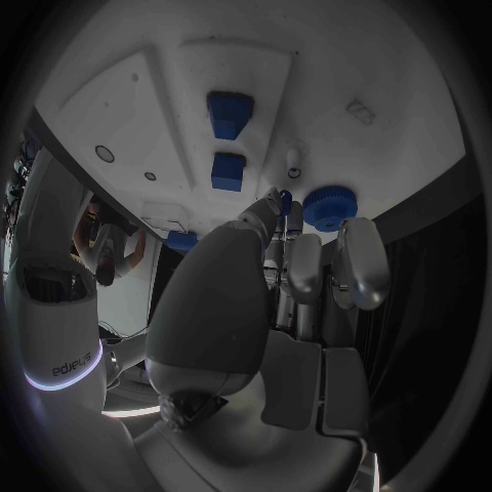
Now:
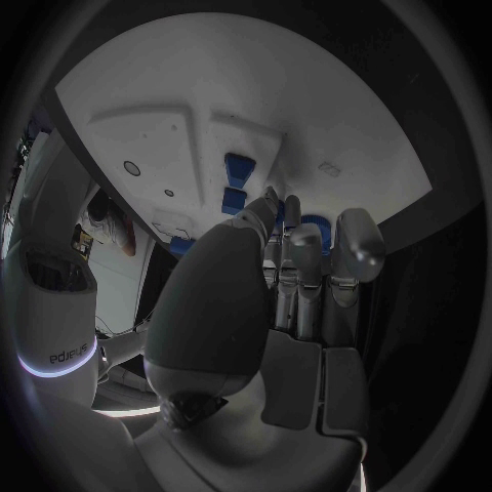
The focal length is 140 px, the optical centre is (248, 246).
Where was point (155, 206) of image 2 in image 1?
[143, 198]
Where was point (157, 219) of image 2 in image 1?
[146, 213]
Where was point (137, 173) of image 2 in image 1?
[111, 159]
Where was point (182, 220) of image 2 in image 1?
[174, 210]
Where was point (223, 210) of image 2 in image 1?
[214, 184]
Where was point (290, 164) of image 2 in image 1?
[305, 105]
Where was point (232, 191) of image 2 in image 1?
[224, 156]
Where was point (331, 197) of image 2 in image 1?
[360, 158]
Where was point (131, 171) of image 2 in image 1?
[105, 158]
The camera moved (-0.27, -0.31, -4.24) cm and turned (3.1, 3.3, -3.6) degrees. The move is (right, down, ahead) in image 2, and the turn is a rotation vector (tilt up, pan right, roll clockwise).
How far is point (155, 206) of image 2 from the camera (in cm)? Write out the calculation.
Match in image 1: (143, 198)
Lens distortion: too large to triangulate
Depth by eye: about 20.5 cm
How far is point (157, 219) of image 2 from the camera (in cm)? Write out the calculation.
Match in image 1: (146, 213)
Lens distortion: too large to triangulate
Depth by eye: about 20.9 cm
